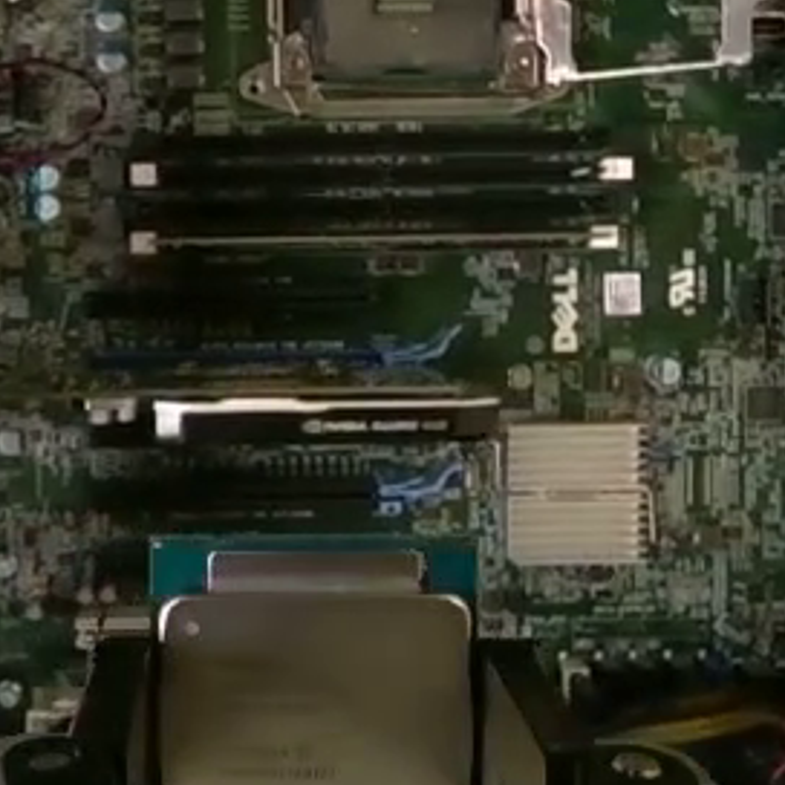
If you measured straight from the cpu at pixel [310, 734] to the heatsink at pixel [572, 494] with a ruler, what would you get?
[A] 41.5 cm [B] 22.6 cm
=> [B]
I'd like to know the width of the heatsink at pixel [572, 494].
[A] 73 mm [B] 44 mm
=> [B]
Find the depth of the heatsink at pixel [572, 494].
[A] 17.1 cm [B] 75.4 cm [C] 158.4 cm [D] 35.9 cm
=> [D]
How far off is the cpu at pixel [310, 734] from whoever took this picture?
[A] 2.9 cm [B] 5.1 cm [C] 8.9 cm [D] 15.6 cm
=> [D]
